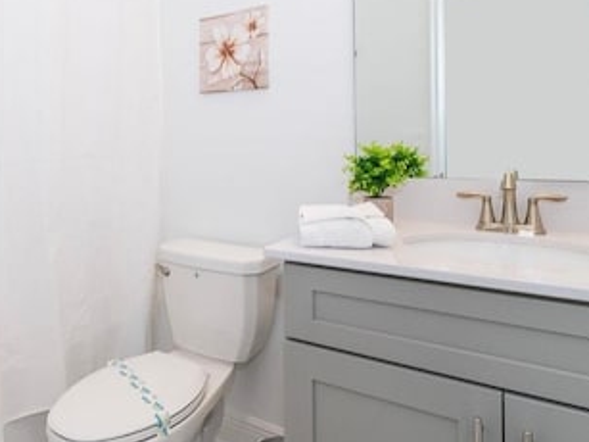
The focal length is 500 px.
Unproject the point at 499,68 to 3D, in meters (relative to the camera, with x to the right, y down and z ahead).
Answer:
(0.54, -0.42, 1.38)

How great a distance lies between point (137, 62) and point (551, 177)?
1.35 m

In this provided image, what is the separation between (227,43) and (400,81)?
0.61 meters

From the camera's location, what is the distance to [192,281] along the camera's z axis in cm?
158

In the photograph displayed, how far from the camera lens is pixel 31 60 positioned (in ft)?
4.28

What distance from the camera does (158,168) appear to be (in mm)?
1835

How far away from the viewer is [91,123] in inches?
60.3

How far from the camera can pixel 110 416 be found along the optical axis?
46.6 inches

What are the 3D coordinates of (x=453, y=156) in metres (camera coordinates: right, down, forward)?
(0.43, -0.19, 1.44)

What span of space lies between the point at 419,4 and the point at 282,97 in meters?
0.49

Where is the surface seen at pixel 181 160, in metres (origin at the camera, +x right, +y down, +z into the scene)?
(-0.44, -0.23, 1.83)

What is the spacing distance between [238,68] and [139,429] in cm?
111

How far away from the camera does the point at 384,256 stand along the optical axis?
1.07m

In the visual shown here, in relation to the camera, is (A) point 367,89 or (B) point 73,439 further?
(A) point 367,89

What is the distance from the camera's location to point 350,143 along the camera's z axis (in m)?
1.53

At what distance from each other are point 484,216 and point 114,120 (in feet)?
3.85

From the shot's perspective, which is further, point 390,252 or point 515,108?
point 515,108

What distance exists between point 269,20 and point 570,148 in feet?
3.08

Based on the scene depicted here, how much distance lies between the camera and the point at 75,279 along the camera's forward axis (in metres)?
1.52

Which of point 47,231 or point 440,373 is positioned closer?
point 440,373

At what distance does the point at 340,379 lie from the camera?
1.09 metres

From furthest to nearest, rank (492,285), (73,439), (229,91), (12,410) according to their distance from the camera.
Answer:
(229,91) > (12,410) > (73,439) > (492,285)

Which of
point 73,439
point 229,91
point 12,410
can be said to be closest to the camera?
point 73,439
